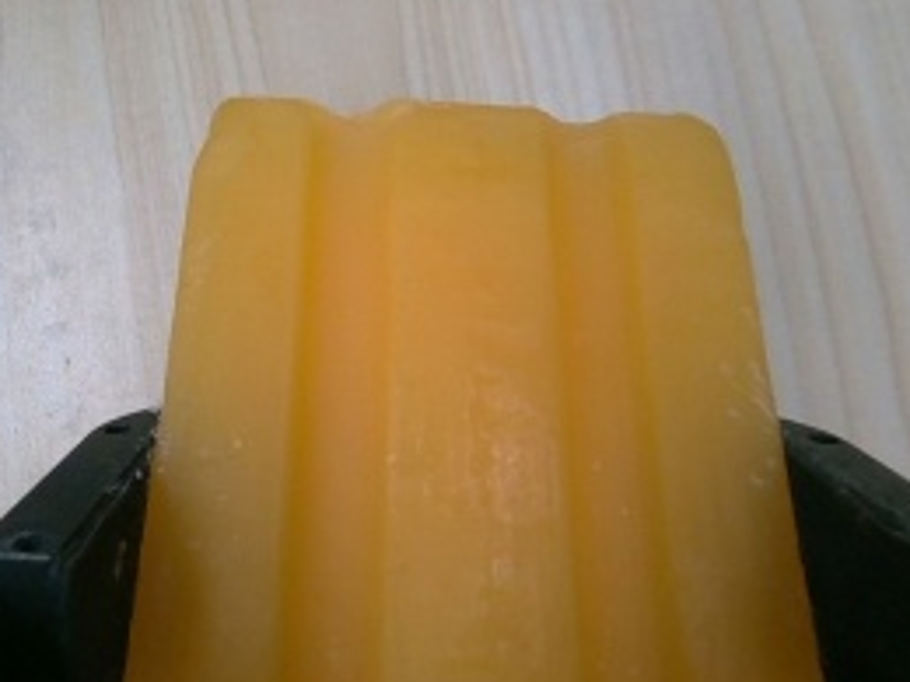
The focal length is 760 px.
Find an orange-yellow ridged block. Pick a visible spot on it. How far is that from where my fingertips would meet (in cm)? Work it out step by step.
Where the fingertips would meet: pixel (440, 439), depth ≈ 11.2 cm
Orange-yellow ridged block: pixel (470, 613), depth ≈ 7.4 cm
Ahead = object depth - fingertip depth = 7.4 - 11.2 = -3.8 cm
Right of the fingertips ≈ 0.0 cm
Down from the fingertips ≈ 1.5 cm
Straight-line distance = √(ahead² + right² + down²) = √((-3.8)² + 0.0² + 1.5²) = 4.1 cm
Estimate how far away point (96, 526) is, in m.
0.068
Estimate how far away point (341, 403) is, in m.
0.080
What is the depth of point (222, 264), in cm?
8.4
